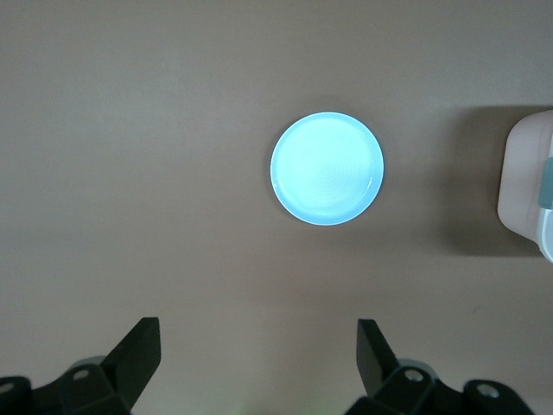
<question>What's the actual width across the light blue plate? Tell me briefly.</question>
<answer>Roughly 0.187 metres.</answer>
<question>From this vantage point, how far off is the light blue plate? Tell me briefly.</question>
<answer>0.567 metres from the camera.</answer>
